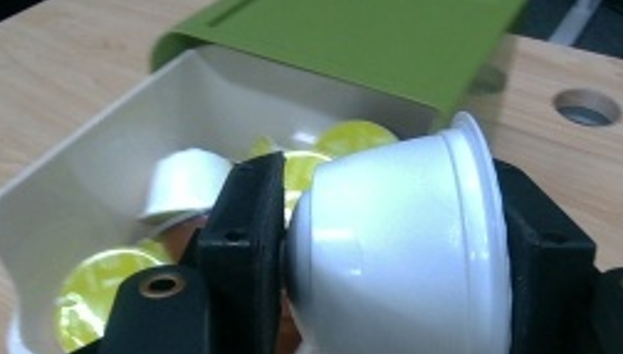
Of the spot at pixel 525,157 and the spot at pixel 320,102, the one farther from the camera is the spot at pixel 525,157.
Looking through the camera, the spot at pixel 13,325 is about 8.7 inches away.
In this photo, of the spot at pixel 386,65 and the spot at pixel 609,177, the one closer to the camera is the spot at pixel 386,65.
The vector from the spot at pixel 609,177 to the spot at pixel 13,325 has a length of 13.8 inches.
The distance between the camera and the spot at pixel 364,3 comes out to 10.7 inches.
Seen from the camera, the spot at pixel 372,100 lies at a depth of 9.0 inches.
